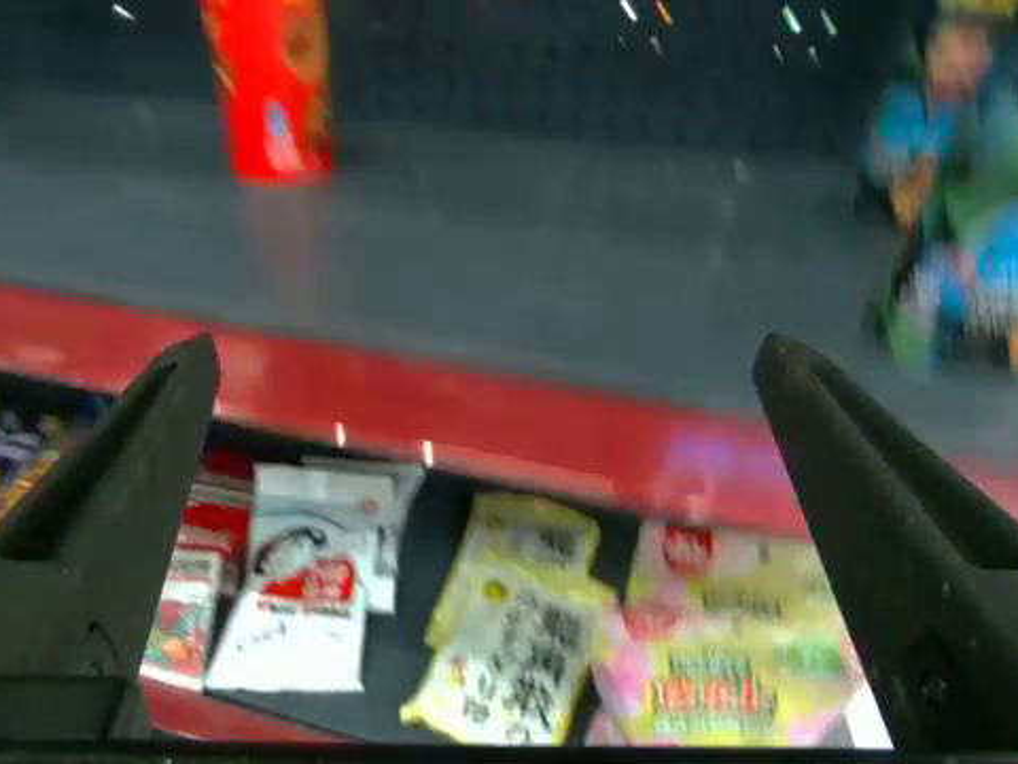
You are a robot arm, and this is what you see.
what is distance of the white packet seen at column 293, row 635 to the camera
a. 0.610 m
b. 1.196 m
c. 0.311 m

a. 0.610 m

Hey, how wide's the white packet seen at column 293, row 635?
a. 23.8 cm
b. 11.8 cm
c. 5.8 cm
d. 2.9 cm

b. 11.8 cm

